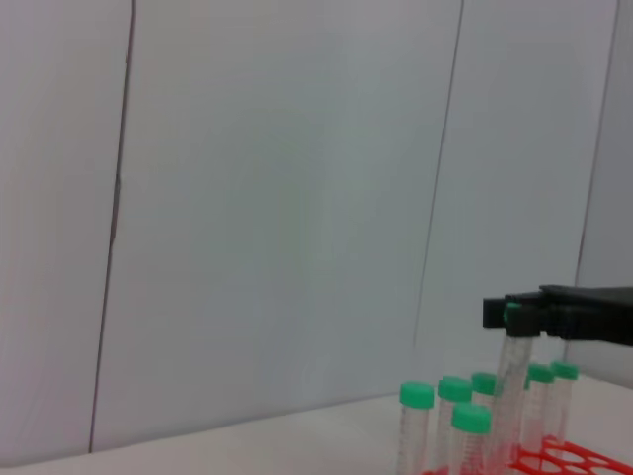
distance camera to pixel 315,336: 61.8 centimeters.
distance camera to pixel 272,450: 51.8 centimeters.
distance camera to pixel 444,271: 73.3 centimeters.
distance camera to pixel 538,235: 85.2 centimeters.
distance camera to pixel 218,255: 53.0 centimeters.
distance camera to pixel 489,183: 76.0 centimeters.
